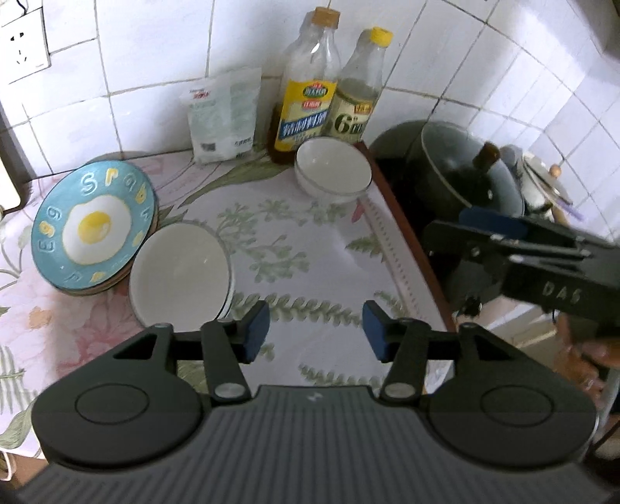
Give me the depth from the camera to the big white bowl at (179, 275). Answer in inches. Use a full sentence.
Seen from the camera, the big white bowl at (179, 275) lies at a depth of 10.9 inches.
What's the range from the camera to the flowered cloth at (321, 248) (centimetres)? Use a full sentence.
Along the camera's viewing axis, the flowered cloth at (321, 248) is 41.9 centimetres out.
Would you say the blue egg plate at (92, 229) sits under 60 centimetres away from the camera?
Yes.
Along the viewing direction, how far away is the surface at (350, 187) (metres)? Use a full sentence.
Looking through the camera, the surface at (350, 187) is about 0.439 metres away.
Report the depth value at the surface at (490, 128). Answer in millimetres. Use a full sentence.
Along the camera's viewing axis, the surface at (490, 128) is 666 millimetres out.
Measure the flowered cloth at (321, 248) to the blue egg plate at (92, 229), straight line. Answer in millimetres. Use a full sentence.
The flowered cloth at (321, 248) and the blue egg plate at (92, 229) sit about 330 millimetres from each other.
